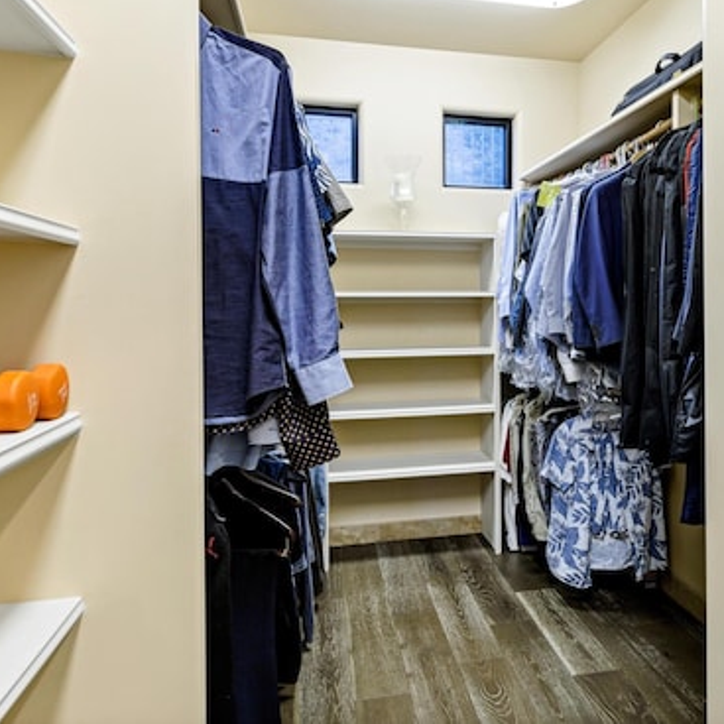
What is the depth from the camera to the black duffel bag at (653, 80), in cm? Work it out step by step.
Opposite edges: (612, 111), (702, 55)
Actual size across the view ≈ 37.9 cm
Size in pixels = √((702 − 612)² + (111 − 55)²) = 106 px
Focal length ≈ 520 px
Distance = focal length × actual size / size in pixels = 520 × 37.9 / 106 = 185.9 cm
